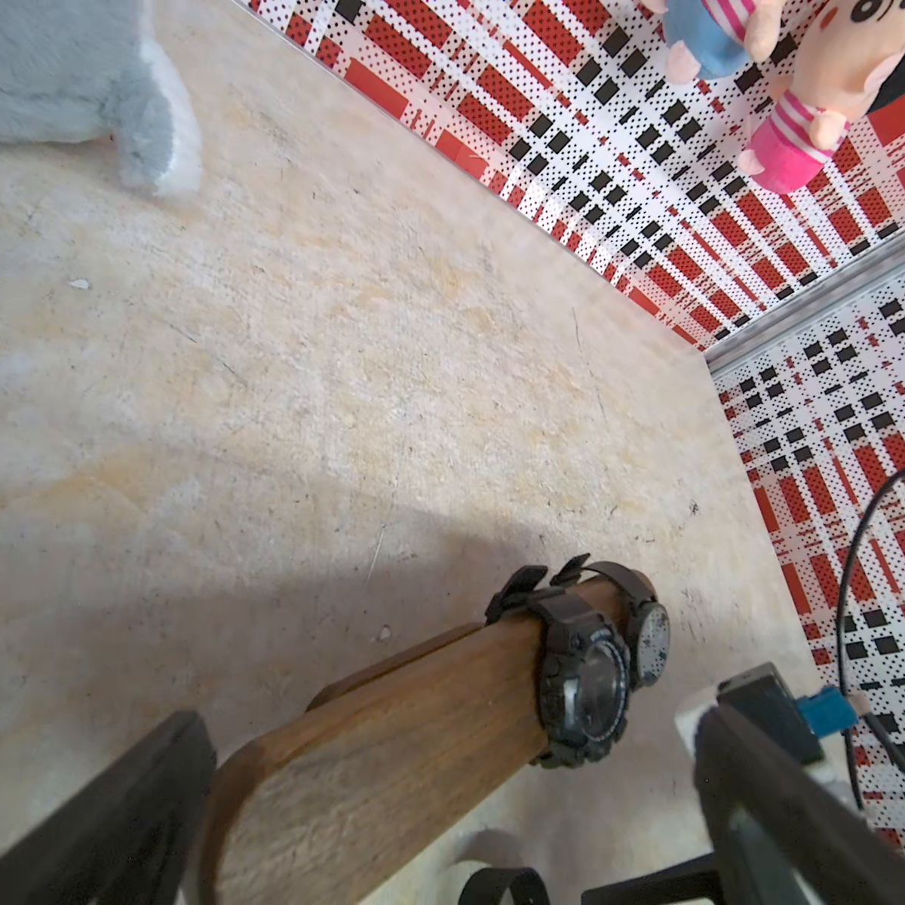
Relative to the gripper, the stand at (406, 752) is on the left.
